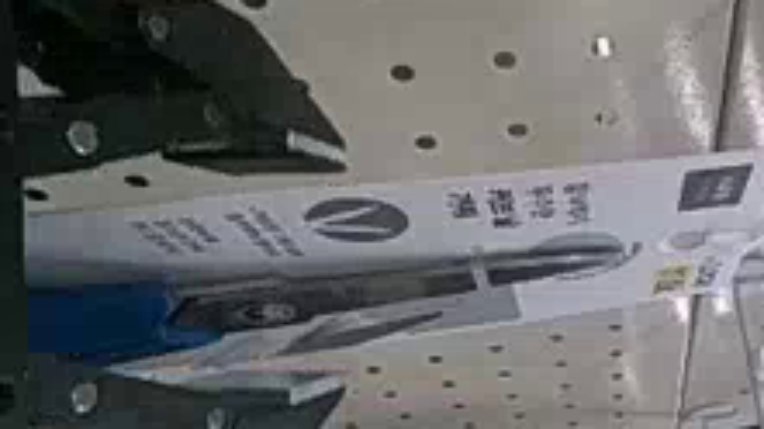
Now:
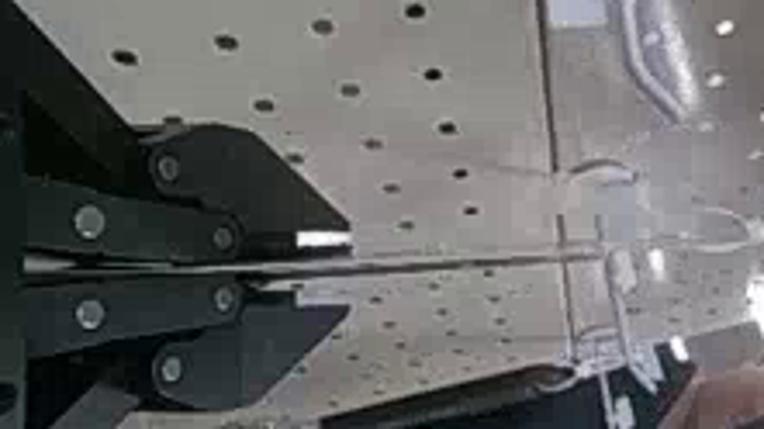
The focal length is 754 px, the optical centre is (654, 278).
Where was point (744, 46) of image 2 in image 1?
out of view
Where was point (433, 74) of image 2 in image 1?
hidden
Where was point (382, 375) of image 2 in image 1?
out of view
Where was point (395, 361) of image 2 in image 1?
out of view
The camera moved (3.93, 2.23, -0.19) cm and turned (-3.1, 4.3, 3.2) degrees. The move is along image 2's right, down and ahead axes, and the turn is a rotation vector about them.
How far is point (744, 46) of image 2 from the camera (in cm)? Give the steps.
Match in image 1: out of view, so can't triangulate
Depth ≈ 29.9 cm
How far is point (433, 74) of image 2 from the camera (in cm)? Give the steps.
Match in image 1: hidden, so can't triangulate
Depth ≈ 26.8 cm
